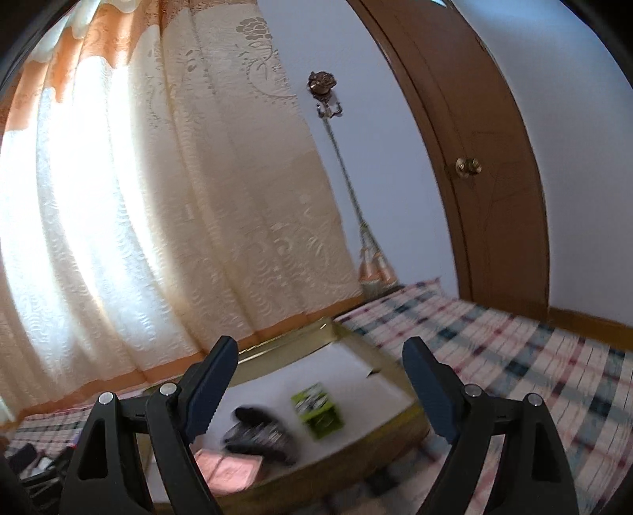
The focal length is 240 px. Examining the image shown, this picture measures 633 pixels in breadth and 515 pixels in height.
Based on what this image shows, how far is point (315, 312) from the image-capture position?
42.7 cm

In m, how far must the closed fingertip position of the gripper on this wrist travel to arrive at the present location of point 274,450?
0.109

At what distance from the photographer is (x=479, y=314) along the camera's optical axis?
0.276m

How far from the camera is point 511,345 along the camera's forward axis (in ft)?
0.645

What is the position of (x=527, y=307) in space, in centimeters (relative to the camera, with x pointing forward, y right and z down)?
(71.9, 85.6, 14.1)

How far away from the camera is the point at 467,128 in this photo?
569 millimetres

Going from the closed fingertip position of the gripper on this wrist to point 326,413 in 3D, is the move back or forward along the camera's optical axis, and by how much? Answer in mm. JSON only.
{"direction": "forward", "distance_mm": 46}

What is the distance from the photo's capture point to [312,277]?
0.410 metres

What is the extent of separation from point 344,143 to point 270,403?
0.479m

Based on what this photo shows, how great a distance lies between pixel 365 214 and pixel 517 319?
13.74 inches

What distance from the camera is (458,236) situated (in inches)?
23.48

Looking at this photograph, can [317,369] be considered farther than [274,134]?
No

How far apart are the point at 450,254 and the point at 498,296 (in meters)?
0.326

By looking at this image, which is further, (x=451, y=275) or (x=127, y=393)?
(x=451, y=275)

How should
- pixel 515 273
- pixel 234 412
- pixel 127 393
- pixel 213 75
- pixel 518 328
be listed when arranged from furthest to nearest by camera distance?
pixel 515 273 → pixel 127 393 → pixel 213 75 → pixel 518 328 → pixel 234 412

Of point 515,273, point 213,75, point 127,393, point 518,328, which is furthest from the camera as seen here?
point 515,273

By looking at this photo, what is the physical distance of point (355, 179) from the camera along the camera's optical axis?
0.468 metres

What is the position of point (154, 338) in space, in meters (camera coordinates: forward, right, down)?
(0.332, -0.280, 0.110)

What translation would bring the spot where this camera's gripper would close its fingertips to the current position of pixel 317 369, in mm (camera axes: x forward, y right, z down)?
(151, -3, 81)

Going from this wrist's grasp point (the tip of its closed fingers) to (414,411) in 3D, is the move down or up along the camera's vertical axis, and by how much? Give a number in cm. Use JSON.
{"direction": "down", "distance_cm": 5.8}

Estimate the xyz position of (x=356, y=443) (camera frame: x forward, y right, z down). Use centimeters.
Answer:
(12.2, 2.3, 10.5)

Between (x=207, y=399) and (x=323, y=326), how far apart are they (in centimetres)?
25.1

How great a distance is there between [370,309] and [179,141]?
42.4 centimetres

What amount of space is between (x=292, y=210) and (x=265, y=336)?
0.217 m

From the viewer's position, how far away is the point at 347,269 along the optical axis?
429 mm

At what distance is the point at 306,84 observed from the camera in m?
0.411

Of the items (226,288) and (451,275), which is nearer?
(226,288)
